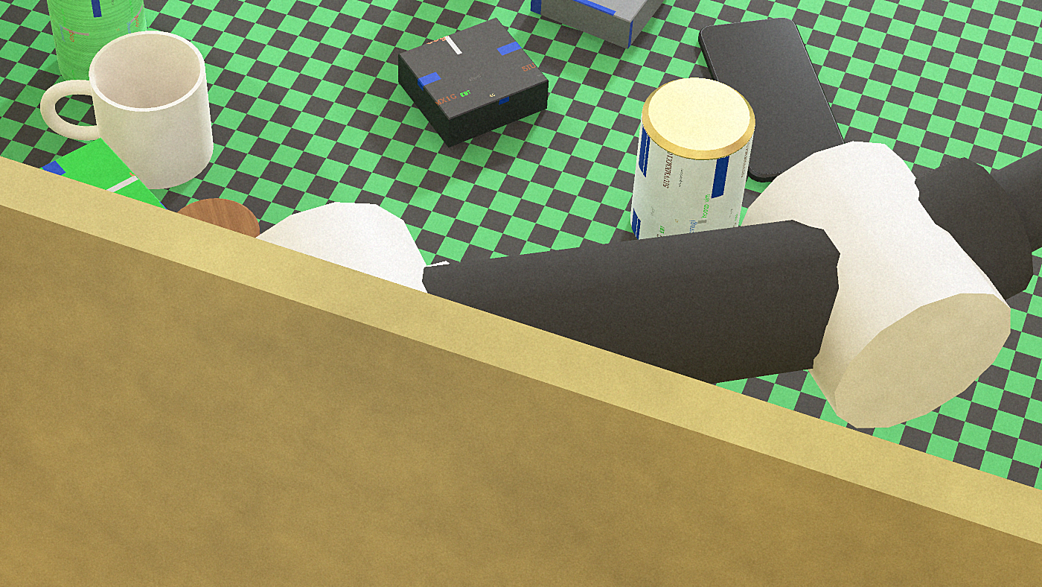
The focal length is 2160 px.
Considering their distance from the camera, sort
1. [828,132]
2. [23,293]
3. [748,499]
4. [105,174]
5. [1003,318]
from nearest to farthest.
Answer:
1. [748,499]
2. [23,293]
3. [1003,318]
4. [105,174]
5. [828,132]

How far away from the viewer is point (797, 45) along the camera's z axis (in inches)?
62.90

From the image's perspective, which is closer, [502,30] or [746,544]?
[746,544]

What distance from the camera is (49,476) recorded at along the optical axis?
866 mm

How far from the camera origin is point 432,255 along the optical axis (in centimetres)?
146.5

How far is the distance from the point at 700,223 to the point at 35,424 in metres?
0.67

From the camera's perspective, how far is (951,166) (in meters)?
1.07

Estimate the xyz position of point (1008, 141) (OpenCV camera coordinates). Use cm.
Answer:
(35.0, -10.9, 155.3)

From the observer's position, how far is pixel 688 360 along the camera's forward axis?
3.309 ft

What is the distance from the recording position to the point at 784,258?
1.02m

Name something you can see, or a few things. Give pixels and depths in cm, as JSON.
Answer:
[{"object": "box", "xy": [472, 82], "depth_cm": 153.0}, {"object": "phone", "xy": [772, 91], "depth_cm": 156.6}]

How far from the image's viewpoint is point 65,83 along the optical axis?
1.46 m

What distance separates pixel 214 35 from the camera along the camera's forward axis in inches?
62.78

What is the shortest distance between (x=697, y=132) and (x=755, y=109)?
0.17m

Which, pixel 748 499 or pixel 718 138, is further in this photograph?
pixel 718 138

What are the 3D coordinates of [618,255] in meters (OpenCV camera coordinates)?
(0.045, -0.018, 1.007)

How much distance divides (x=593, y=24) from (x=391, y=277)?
2.201 feet

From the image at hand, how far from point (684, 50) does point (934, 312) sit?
0.63 meters
